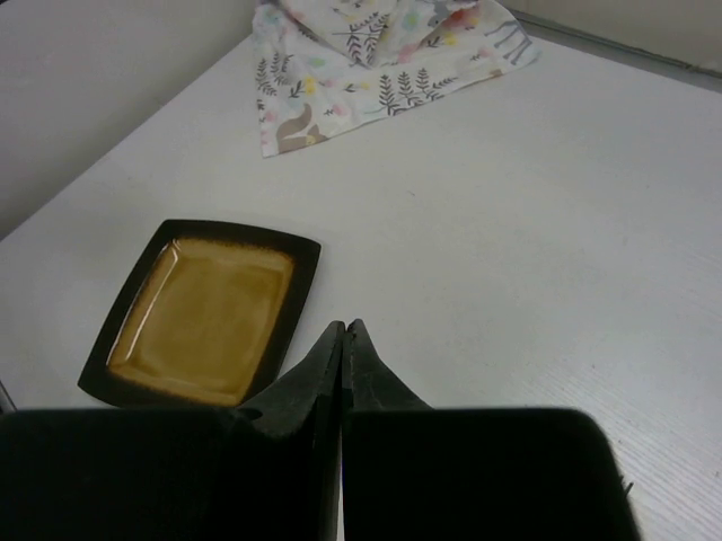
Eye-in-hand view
[request] Figure out the distance from the fingertips to the square plate at pixel (204, 317). [m] Round it.
[reply] 0.32 m
